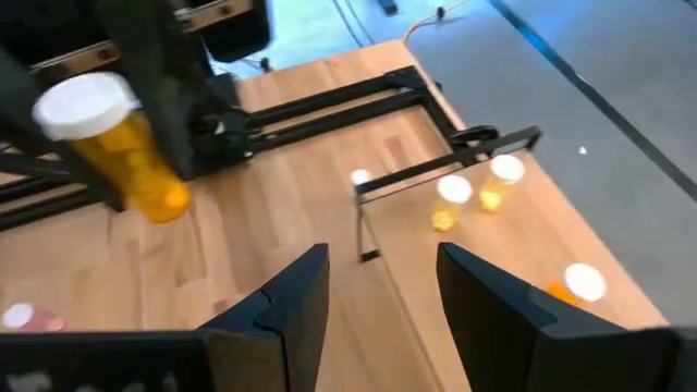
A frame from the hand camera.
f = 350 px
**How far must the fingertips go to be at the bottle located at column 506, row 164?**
9.1 in

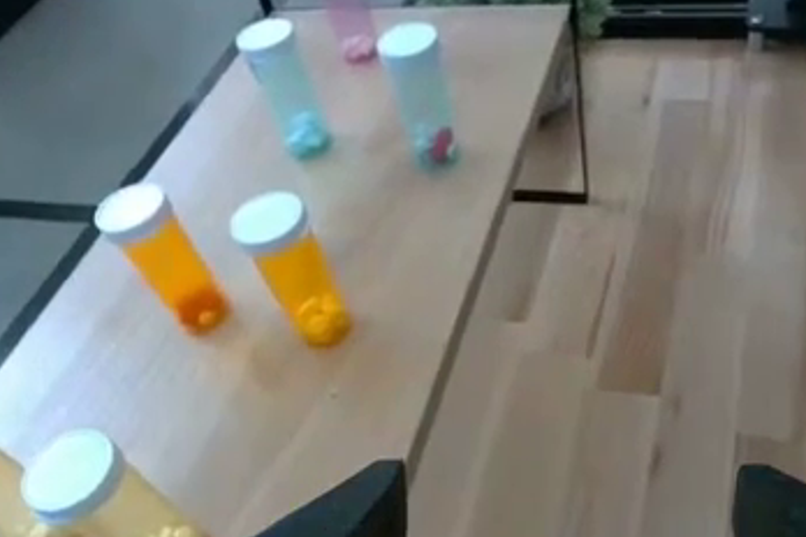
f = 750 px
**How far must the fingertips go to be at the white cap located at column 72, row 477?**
6.4 in

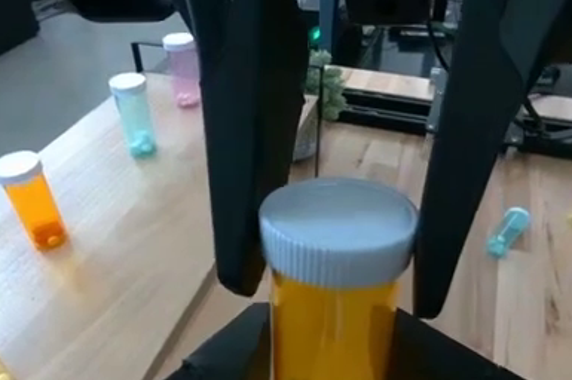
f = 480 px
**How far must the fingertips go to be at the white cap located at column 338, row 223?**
1.3 in

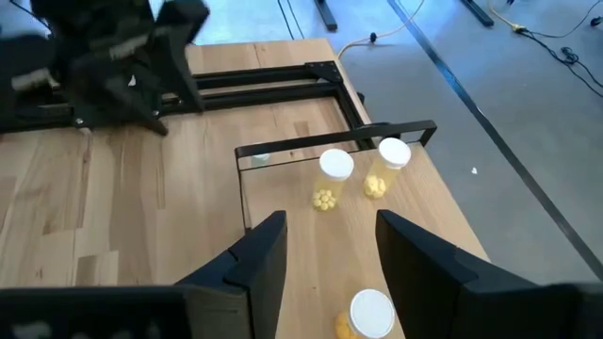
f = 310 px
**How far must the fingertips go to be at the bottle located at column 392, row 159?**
5.7 in

